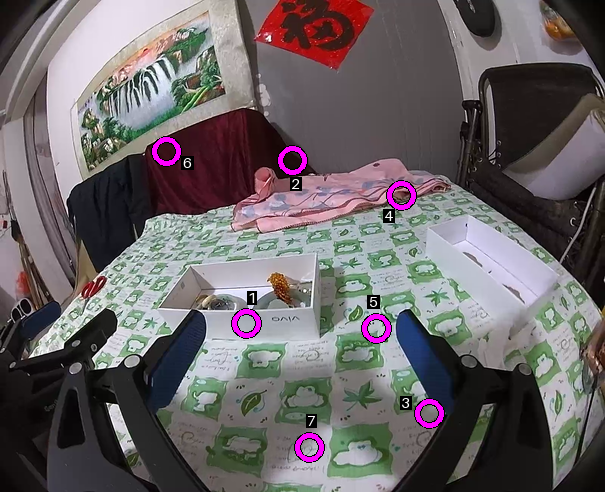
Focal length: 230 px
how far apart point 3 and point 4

Just about 45.9 cm.

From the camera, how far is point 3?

12.2 cm or so.

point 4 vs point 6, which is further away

Probably point 6.

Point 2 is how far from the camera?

It's roughly 78.3 cm from the lens.

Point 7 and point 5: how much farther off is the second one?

Around 9.1 cm, I think.

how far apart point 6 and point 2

44.3 cm or so.

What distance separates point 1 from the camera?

About 21.9 cm from the camera.

